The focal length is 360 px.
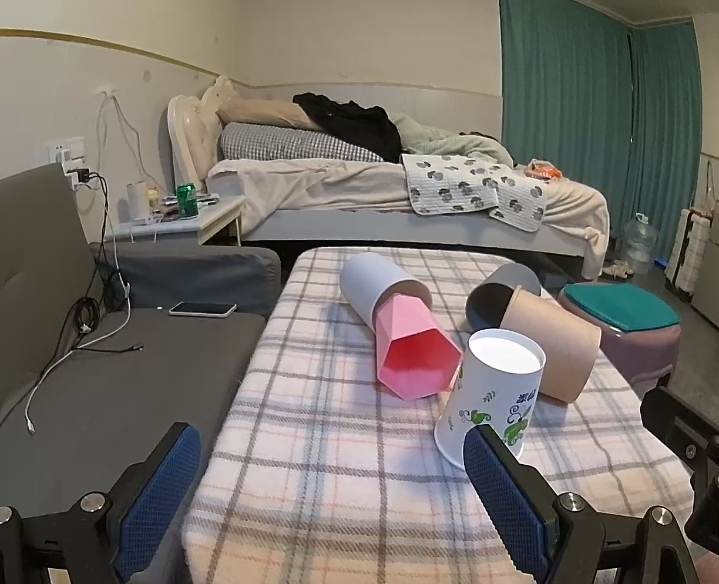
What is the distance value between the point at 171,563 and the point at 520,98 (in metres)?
3.541

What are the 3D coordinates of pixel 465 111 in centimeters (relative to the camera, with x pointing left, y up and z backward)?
(-90.3, 152.5, -268.4)

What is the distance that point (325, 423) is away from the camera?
0.858 feet

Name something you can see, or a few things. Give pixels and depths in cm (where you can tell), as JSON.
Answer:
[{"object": "pink faceted cup", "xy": [415, 349], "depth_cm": 29.8}, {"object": "grey sofa", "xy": [21, 338], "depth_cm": 50.5}, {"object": "brown cup", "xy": [550, 346]}, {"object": "light grey cup", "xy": [373, 288], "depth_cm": 35.9}, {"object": "plaid-covered table", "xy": [345, 490], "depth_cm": 20.5}]

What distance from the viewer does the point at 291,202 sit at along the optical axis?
1.528 meters

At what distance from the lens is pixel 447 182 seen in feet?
4.944

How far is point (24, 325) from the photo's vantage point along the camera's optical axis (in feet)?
1.695

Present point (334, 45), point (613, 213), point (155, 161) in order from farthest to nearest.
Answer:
point (613, 213) → point (334, 45) → point (155, 161)

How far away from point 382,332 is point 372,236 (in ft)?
4.256

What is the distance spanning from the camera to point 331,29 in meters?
2.403

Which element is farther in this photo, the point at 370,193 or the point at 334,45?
the point at 334,45

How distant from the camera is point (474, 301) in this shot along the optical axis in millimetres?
374

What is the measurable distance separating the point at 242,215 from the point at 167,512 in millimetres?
1566

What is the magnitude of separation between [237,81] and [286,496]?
9.042ft

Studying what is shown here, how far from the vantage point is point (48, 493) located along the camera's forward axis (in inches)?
12.44

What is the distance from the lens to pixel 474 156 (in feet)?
5.642

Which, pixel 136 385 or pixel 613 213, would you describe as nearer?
pixel 136 385

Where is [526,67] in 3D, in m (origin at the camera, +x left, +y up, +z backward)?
(-1.514, 2.029, -2.531)
